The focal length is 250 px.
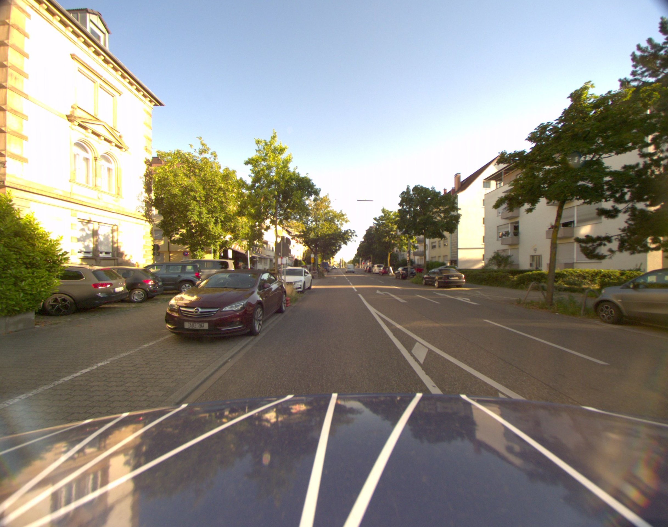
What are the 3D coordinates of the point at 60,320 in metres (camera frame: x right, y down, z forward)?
(-7.75, 1.63, 7.09)

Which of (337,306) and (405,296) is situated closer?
(337,306)

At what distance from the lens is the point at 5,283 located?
5054 millimetres

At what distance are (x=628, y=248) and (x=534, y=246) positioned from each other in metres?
15.4

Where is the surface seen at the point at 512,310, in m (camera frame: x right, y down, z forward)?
(6.80, 1.80, 9.44)

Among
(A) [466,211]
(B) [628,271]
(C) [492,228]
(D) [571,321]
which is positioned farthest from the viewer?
(A) [466,211]

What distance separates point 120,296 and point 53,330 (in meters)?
2.48

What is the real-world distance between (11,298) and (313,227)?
29.6m

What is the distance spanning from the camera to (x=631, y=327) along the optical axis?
668cm

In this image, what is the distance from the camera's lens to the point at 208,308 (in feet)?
16.1

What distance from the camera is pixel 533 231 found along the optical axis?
77.8 ft

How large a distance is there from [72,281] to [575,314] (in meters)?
15.3

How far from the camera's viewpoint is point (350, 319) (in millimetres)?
7656

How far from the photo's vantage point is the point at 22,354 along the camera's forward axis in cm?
453

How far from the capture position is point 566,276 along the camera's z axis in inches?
591

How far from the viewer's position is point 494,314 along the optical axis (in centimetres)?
851

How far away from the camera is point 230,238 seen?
27.0 metres

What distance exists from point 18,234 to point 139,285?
15.6ft

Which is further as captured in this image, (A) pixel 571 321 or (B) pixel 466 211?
(B) pixel 466 211

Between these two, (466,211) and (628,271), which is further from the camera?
(466,211)

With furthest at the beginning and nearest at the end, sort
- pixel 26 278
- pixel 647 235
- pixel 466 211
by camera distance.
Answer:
1. pixel 466 211
2. pixel 647 235
3. pixel 26 278

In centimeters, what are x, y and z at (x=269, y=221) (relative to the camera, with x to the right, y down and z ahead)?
(-307, -201, 1202)

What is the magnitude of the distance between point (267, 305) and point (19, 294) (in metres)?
5.00
